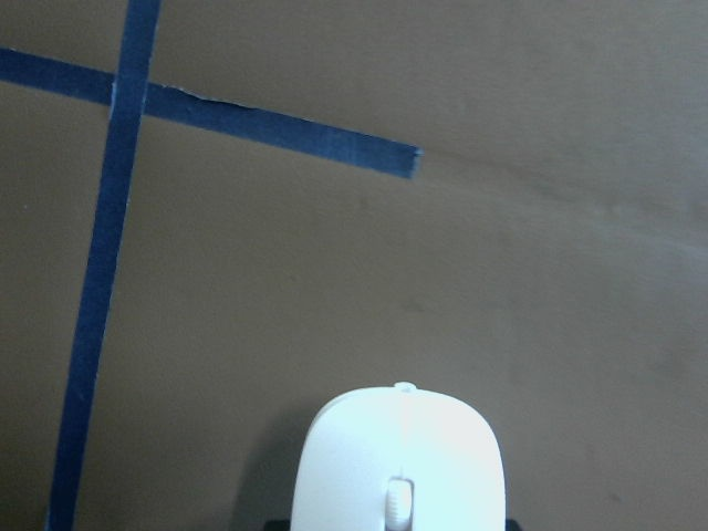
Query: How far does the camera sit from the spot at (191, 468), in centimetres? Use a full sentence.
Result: Seen from the camera, the spot at (191, 468) lies at a depth of 18.2 cm.
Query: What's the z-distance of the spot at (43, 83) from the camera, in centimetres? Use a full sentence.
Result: Seen from the camera, the spot at (43, 83) lies at a depth of 16.3 cm.
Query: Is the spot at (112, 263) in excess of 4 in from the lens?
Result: yep
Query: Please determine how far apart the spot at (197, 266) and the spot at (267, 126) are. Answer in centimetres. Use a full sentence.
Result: A string stretched from the spot at (197, 266) to the spot at (267, 126) would measure 5.1 cm.
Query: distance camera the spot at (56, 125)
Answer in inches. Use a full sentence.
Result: The spot at (56, 125) sits 6.5 in from the camera.
